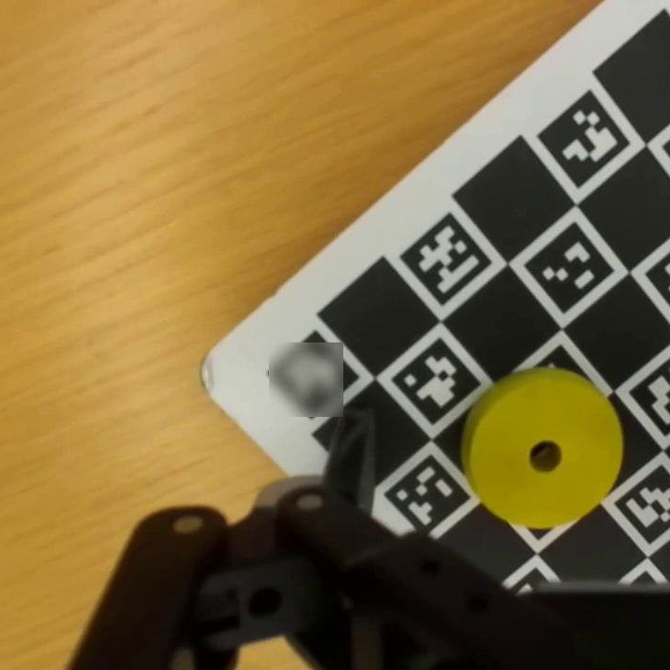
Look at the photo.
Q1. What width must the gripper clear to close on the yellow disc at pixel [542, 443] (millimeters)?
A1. Around 36 mm.

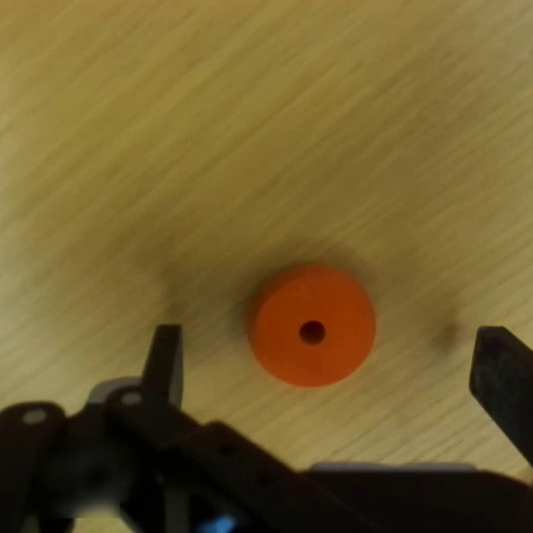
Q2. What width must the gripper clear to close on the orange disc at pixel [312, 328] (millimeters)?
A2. Around 36 mm.

